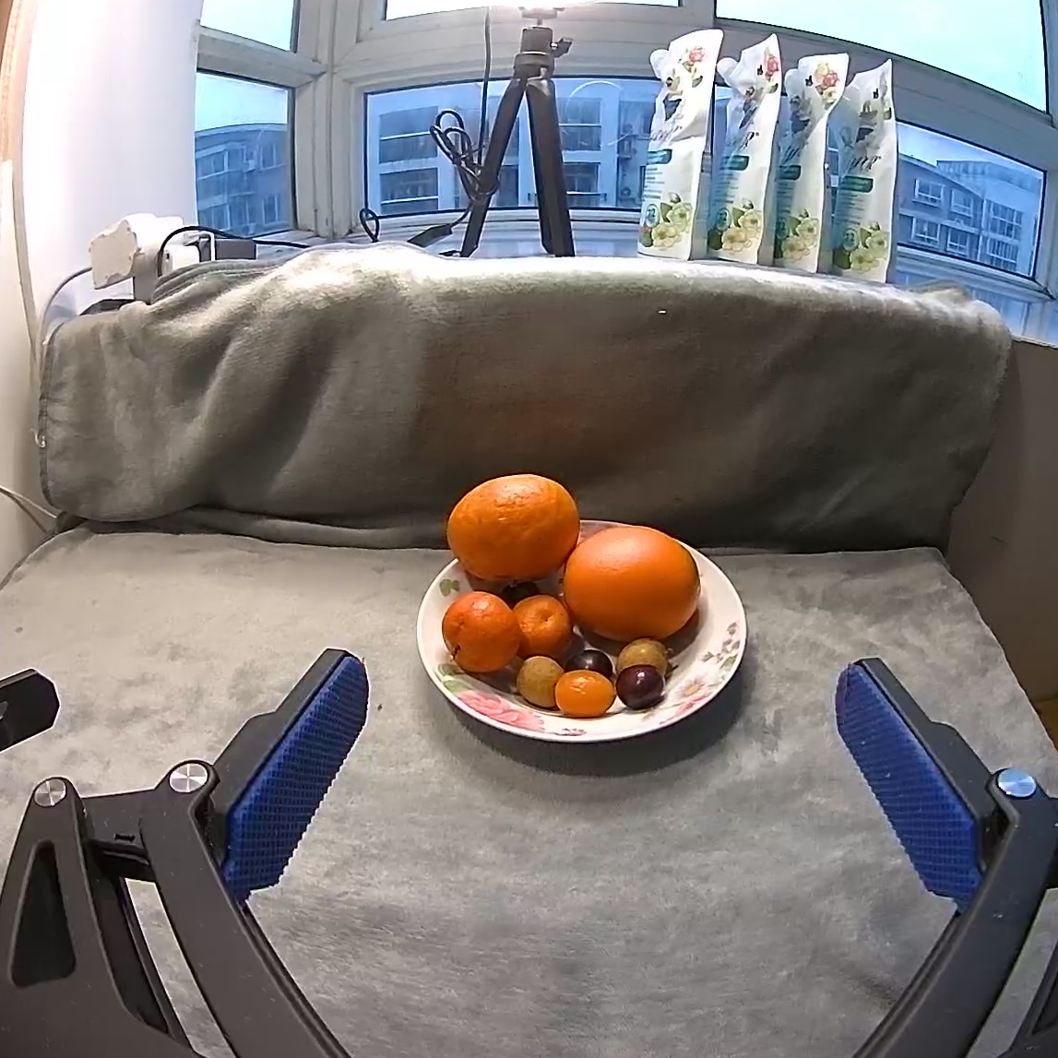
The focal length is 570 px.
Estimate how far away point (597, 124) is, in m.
0.94
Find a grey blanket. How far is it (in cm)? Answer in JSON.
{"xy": [502, 885], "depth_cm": 19.3}
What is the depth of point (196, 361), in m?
0.33
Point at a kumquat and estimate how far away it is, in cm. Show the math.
Pixel: (585, 693)
Edge pixels: (553, 694), (615, 694)
Size in the image = 615 - 553 = 62 px
Actual size ≈ 3.0 cm
Depth = focal length * actual size / size in the image = 570 * 3.0 / 62 = 27.6 cm
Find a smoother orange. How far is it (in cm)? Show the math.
Pixel: (633, 582)
Edge pixels: (564, 569), (699, 599)
Size in the image = sqrt((699 - 564)^2 + (599 - 569)^2) = 138 px
Actual size ≈ 7.5 cm
Depth = focal length * actual size / size in the image = 570 * 7.5 / 138 = 31.0 cm
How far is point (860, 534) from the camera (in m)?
0.40
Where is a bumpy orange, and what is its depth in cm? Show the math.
Pixel: (513, 527)
Edge pixels: (447, 538), (580, 521)
Size in the image = sqrt((580 - 447)^2 + (538 - 521)^2) = 134 px
Actual size ≈ 7.5 cm
Depth = focal length * actual size / size in the image = 570 * 7.5 / 134 = 31.9 cm
